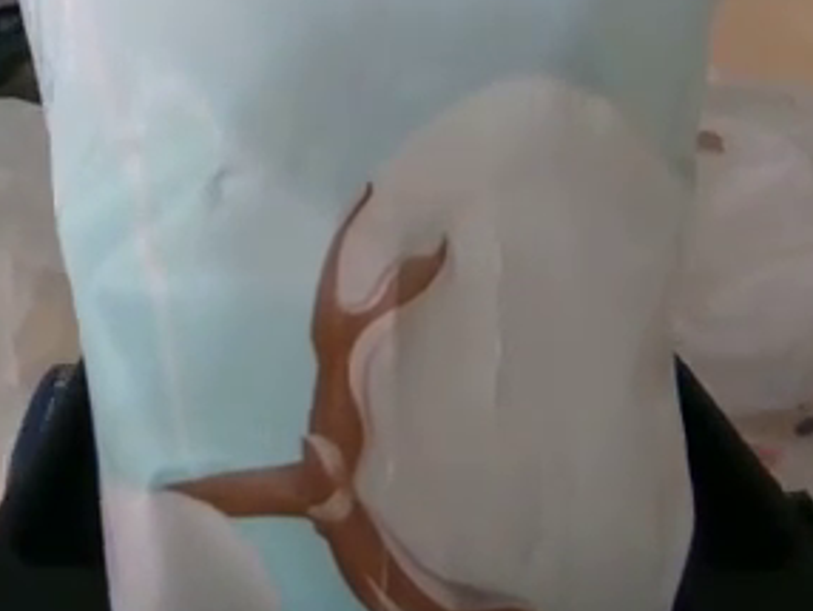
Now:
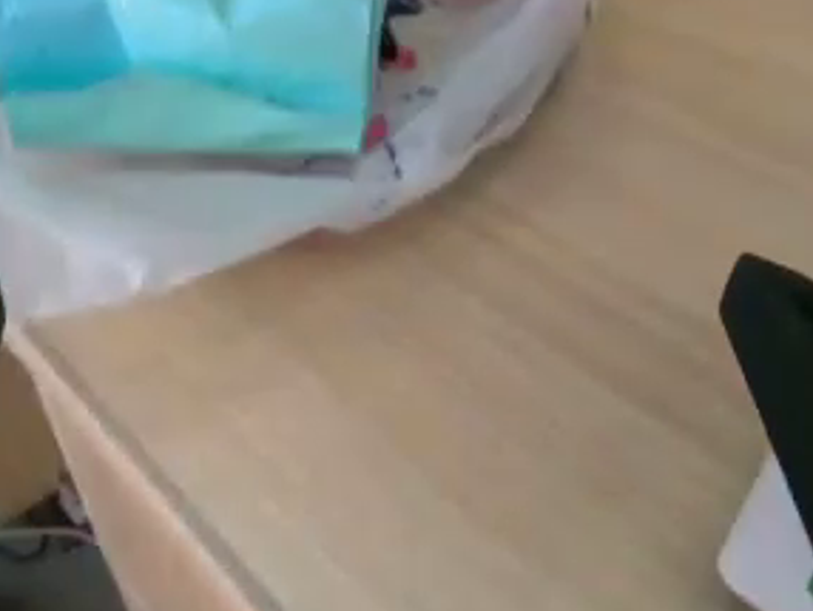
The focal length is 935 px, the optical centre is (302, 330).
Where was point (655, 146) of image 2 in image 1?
out of view
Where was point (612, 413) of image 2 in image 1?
out of view
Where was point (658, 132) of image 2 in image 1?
out of view
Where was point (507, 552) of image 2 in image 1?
out of view
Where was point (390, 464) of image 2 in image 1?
out of view
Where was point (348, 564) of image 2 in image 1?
out of view
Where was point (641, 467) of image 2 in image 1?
out of view
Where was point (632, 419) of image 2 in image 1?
out of view
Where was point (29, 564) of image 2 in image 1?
out of view
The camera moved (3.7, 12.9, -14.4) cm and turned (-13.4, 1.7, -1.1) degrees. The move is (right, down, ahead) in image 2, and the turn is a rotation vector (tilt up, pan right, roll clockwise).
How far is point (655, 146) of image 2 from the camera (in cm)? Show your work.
Same point in image 1: out of view, so can't triangulate
Estimated depth ≈ 30.8 cm
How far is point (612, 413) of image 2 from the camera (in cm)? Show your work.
Same point in image 1: out of view, so can't triangulate
Estimated depth ≈ 22.9 cm
